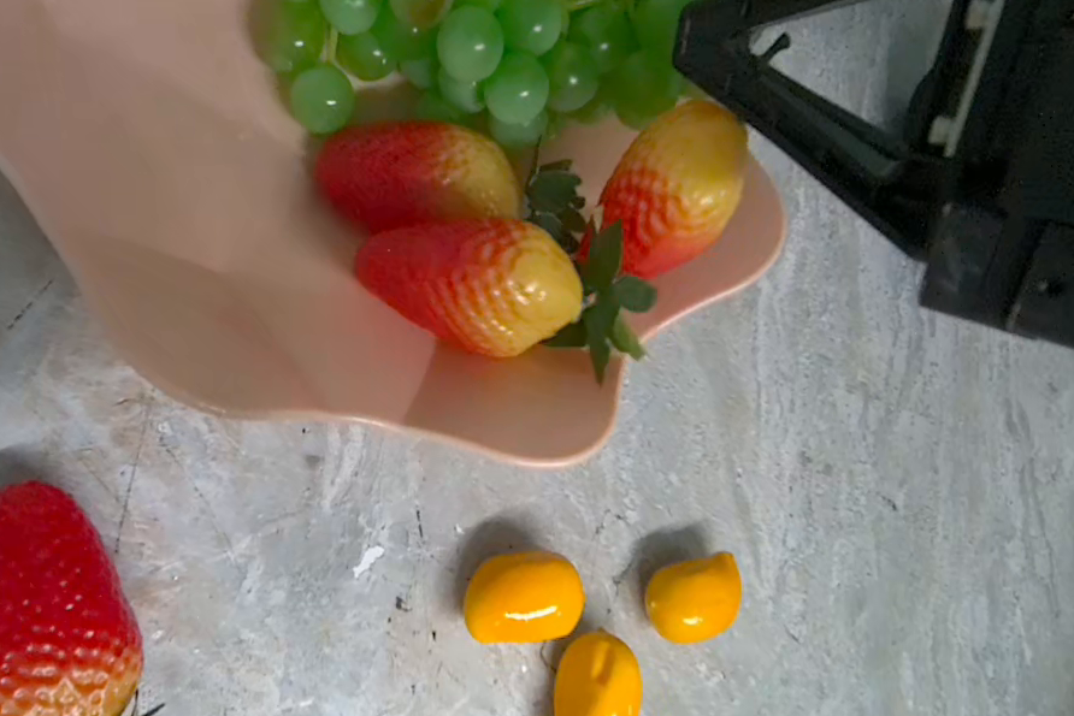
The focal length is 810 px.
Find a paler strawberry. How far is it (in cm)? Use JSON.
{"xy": [674, 191], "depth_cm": 21.1}
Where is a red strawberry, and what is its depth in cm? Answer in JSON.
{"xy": [393, 171], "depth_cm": 23.0}
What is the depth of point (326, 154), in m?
0.241
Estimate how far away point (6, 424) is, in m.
0.207
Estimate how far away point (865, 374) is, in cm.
34.4
